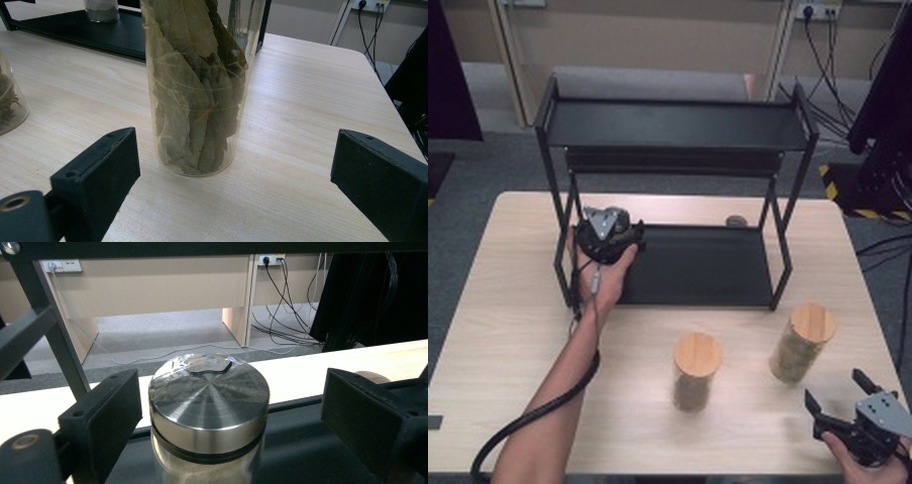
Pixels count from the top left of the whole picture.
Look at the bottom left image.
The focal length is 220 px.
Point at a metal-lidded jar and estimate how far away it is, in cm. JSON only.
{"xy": [210, 408], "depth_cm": 8.5}
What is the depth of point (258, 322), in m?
2.119
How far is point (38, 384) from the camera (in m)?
1.288
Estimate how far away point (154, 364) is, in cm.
150.3
